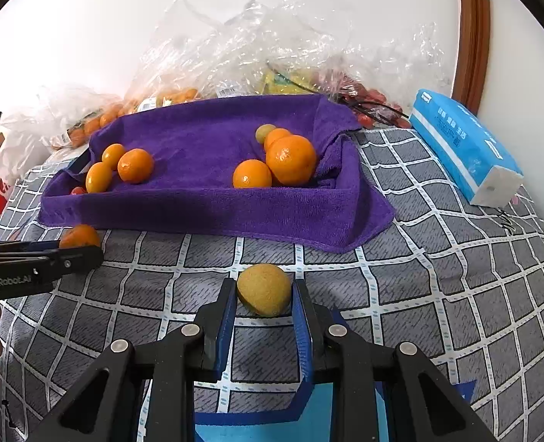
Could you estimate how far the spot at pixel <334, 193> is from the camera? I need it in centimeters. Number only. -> 15
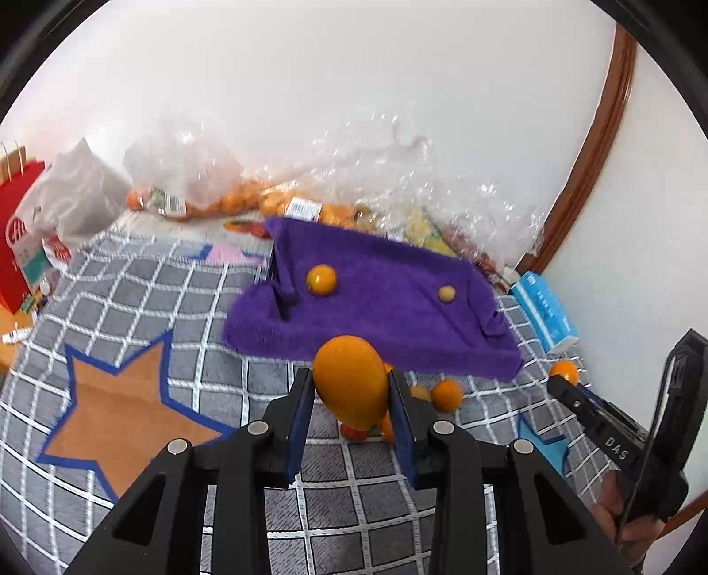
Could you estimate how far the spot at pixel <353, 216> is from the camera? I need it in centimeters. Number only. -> 45
